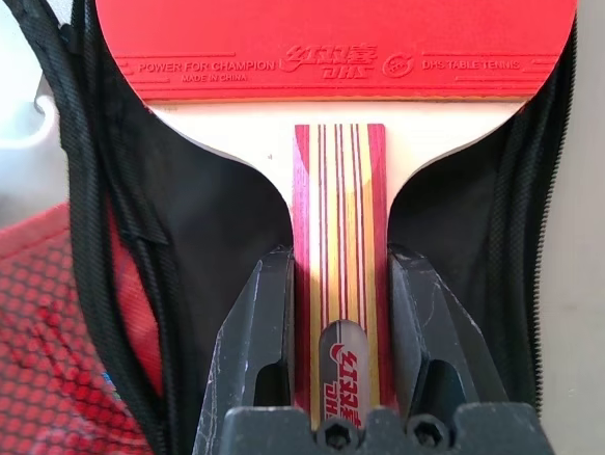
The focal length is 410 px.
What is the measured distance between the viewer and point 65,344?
12.6 cm

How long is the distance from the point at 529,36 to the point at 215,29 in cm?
8.1

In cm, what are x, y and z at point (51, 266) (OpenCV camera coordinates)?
(-7.9, 1.2, 12.8)

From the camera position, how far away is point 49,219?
13.0 cm

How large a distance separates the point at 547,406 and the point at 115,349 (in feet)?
0.431

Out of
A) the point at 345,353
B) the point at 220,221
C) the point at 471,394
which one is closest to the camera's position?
the point at 471,394

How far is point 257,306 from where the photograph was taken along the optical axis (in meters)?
0.084

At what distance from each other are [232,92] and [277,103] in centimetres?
1.2

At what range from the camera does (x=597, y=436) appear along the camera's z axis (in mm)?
117

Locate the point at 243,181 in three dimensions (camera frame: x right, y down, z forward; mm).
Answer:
(-19, -15, 135)

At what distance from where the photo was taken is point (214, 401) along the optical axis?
0.069 m

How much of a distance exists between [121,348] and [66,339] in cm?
1.9

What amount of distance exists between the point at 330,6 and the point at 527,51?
0.052 meters

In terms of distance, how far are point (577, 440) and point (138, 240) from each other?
0.481ft

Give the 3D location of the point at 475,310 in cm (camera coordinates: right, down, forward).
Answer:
(5.3, 2.5, 12.4)

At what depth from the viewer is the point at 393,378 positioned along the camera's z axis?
9.7 cm

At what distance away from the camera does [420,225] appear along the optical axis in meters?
0.130

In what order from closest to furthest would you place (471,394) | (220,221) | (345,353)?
1. (471,394)
2. (345,353)
3. (220,221)

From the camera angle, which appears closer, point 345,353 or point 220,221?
point 345,353

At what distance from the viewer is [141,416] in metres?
0.122

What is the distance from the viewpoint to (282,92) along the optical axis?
0.106 m

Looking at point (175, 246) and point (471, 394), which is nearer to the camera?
point (471, 394)
